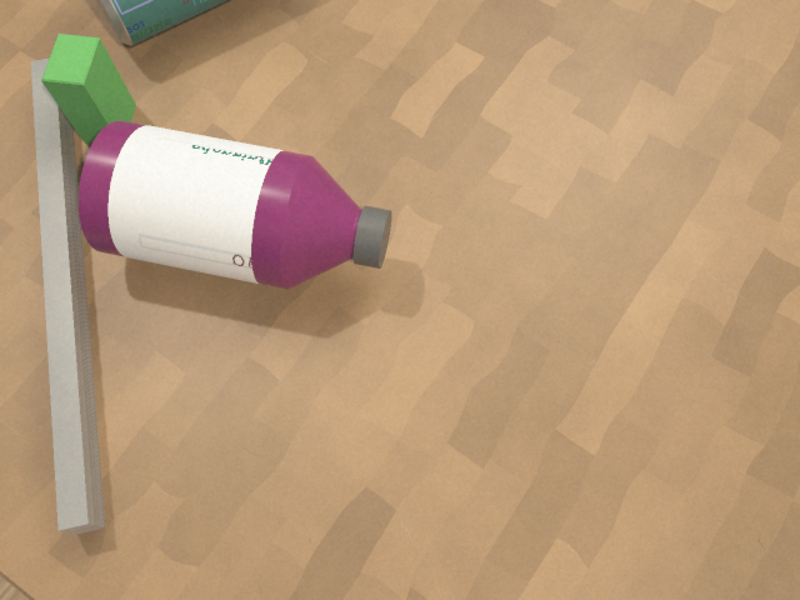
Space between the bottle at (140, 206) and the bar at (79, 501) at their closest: 17 mm
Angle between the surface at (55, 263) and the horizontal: 0°
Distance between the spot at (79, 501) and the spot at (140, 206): 140 mm
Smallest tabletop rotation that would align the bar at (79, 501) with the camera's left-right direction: 77°
